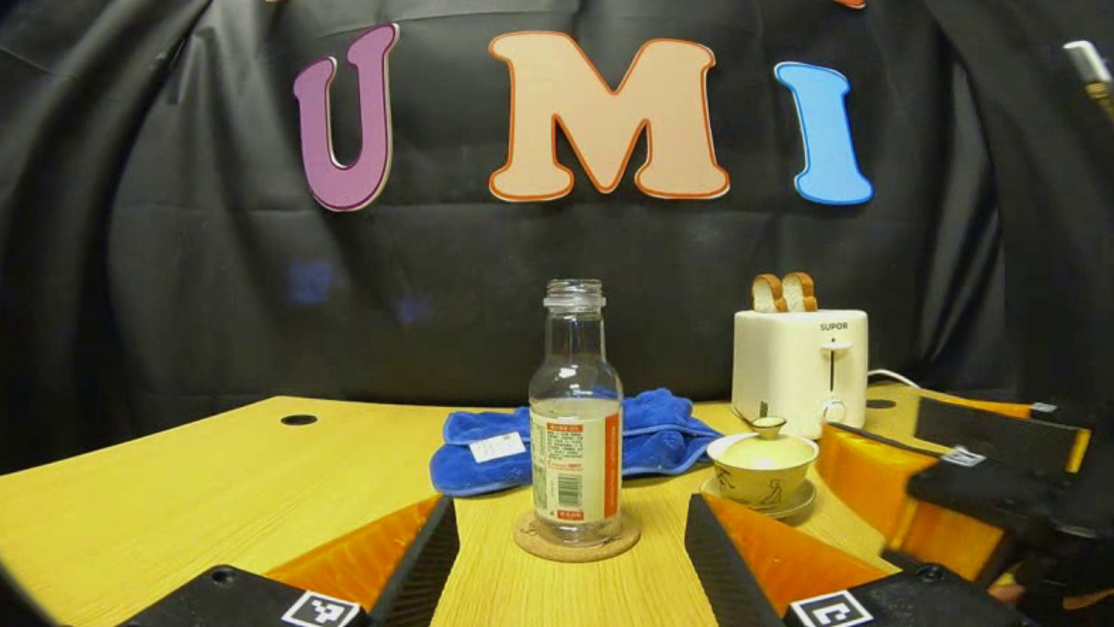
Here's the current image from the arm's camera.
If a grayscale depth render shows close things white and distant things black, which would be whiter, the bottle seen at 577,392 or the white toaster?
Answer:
The bottle.
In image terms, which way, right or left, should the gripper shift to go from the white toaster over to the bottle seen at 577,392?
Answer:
Left.
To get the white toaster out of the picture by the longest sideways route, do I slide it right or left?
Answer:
Left.
